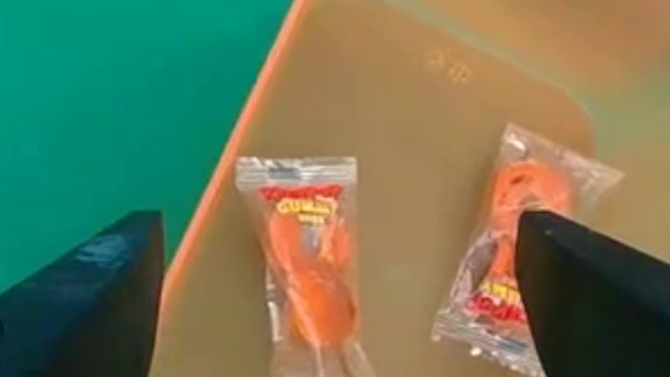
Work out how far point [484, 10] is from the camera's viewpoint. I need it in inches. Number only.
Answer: 9.1
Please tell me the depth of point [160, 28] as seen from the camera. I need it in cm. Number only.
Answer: 22.2
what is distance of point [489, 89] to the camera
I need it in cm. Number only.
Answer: 24.6
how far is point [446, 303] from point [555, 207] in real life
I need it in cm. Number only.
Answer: 4.5
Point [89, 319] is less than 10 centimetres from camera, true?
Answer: Yep.
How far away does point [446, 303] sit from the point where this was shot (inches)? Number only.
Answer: 9.2
